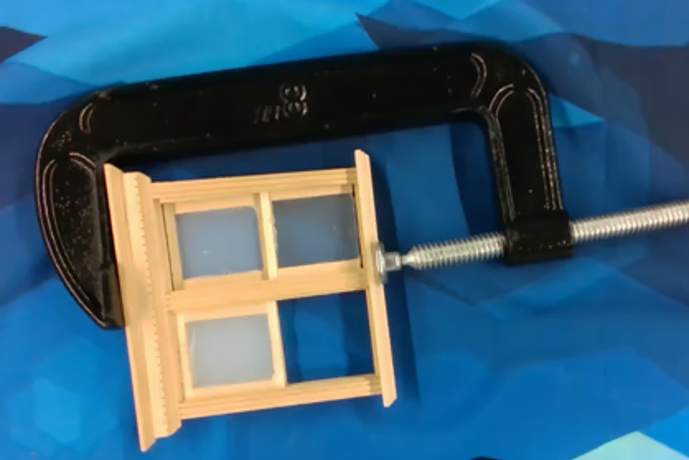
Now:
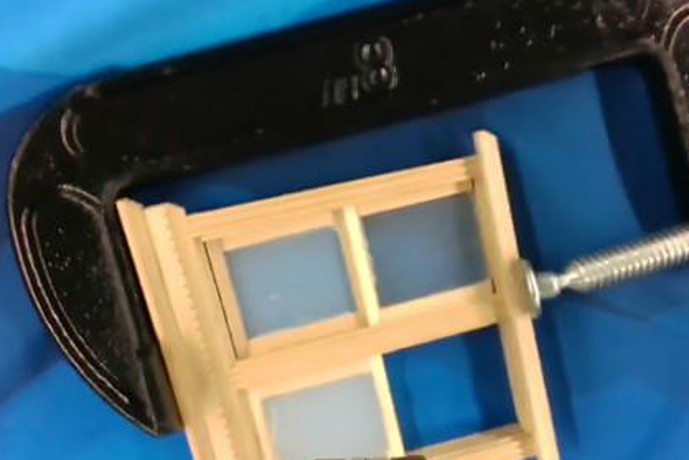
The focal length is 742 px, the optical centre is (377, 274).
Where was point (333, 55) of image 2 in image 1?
[265, 90]
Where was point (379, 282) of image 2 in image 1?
[280, 249]
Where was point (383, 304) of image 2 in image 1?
[280, 265]
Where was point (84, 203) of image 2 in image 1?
[86, 167]
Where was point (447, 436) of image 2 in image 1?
[322, 375]
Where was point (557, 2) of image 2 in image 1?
[422, 73]
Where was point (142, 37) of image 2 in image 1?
[143, 66]
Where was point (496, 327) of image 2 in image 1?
[363, 293]
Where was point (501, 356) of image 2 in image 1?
[366, 318]
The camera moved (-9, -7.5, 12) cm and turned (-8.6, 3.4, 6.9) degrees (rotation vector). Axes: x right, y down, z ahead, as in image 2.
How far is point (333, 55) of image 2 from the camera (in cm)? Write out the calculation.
In image 1: (265, 90)
Lens distortion: small
Corrected for the turn = (265, 90) rotated by (8.6, -3.4, -6.9) degrees = (183, -18)
Parallax in x = 183 − 333 = -150 px
Pixels from centre = 183 − 377 = -194 px
Depth = (focal length × move right − pixels from centre × move ahead) ÷ parallax = (742 × (-9) − (-194) × 12) ÷ (-150) = (-6678 − (-2328)) ÷ (-150) = -4350 ÷ (-150) = 29.0 cm
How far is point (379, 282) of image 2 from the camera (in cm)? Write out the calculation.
In image 1: (280, 249)
Lens distortion: small
Corrected for the turn = (280, 249) rotated by (8.6, -3.4, -6.9) degrees = (224, 150)
Parallax in x = 224 − 379 = -155 px
Pixels from centre = 224 − 377 = -153 px
Depth = (focal length × move right − pixels from centre × move ahead) ÷ parallax = (742 × (-9) − (-153) × 12) ÷ (-155) = (-6678 − (-1836)) ÷ (-155) = -4842 ÷ (-155) = 31.2 cm
